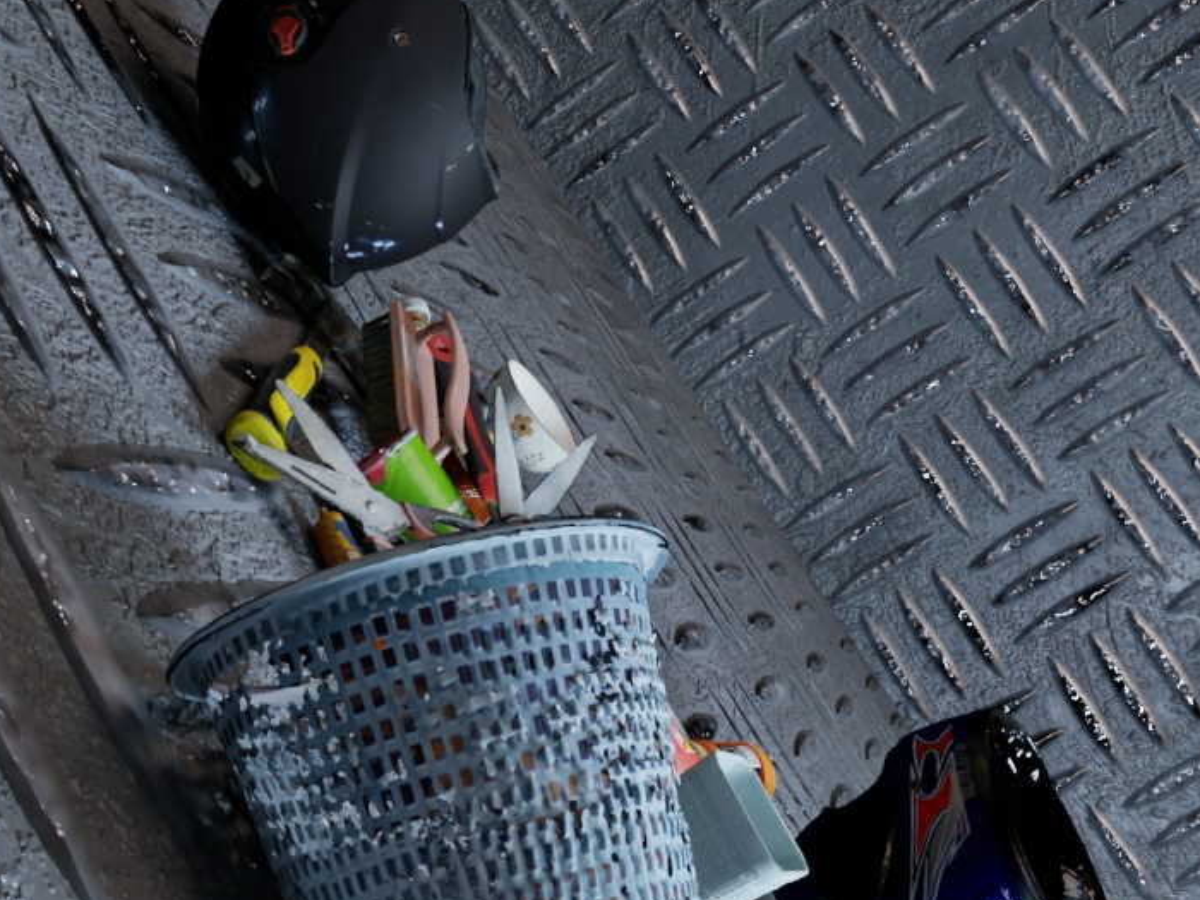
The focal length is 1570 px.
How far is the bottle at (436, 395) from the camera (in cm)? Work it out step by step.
Endpoints: (441, 313), (487, 519)
Real size ≈ 16.3 cm
Size in the image = sqrt((487 - 441)^2 + (519 - 313)^2) = 211 px
Depth = focal length * real size / size in the image = 1570 * 16.3 / 211 = 121.3 cm
